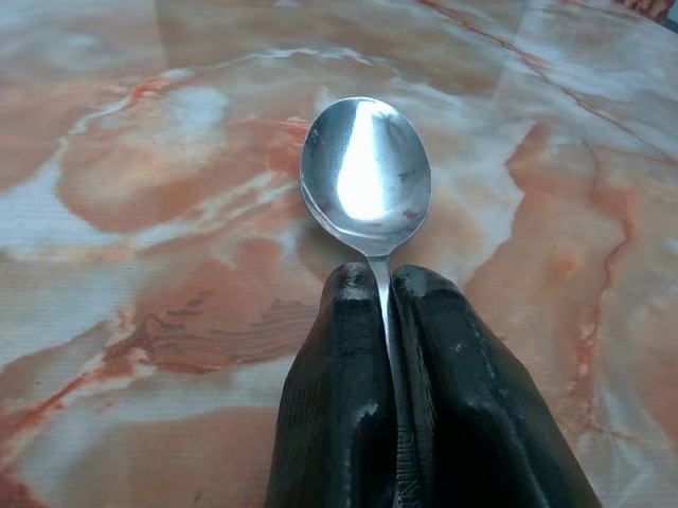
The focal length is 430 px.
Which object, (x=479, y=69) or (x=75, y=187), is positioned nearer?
(x=75, y=187)

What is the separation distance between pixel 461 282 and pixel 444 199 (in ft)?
0.132

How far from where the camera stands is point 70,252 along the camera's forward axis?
0.124 metres

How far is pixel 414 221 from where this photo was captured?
13.5 cm

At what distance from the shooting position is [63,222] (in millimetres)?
132

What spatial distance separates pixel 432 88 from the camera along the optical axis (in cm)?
23.9

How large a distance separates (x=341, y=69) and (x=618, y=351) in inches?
7.65

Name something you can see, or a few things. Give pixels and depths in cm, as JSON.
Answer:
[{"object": "spoon", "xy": [366, 176], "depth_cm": 13.7}]

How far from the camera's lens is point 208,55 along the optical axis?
0.234 m

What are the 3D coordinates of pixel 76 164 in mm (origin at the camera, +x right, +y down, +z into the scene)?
(-94, -31, 153)

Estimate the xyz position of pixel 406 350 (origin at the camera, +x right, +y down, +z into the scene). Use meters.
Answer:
(0.013, 0.019, 0.078)

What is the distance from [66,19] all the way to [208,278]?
0.228 metres

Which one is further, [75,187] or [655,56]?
[655,56]

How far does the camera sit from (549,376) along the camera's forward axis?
0.113m

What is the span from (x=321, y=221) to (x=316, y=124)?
34mm

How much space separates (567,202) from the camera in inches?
6.81

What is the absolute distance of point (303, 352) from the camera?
8.0 centimetres

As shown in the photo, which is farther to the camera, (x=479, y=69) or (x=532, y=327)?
(x=479, y=69)
